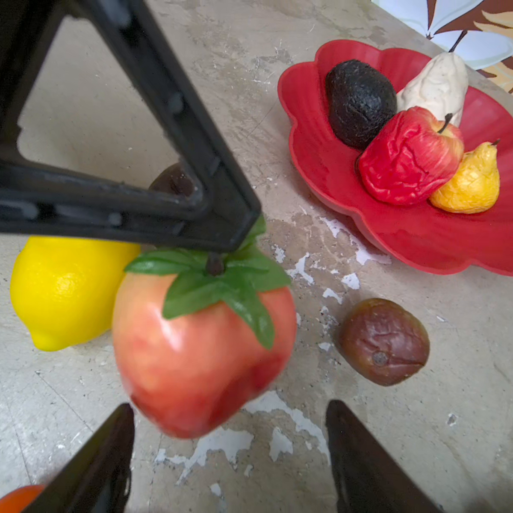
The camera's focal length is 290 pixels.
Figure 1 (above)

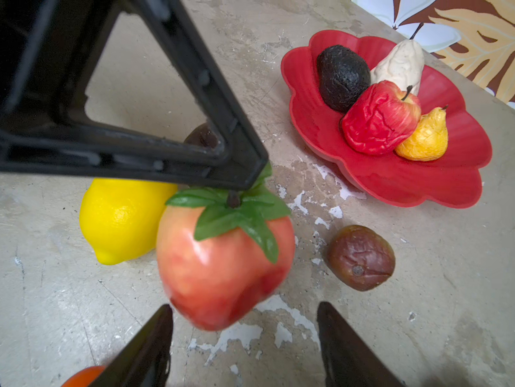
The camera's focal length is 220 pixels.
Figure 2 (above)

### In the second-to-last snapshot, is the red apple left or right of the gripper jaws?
Right.

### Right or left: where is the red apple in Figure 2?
Right.

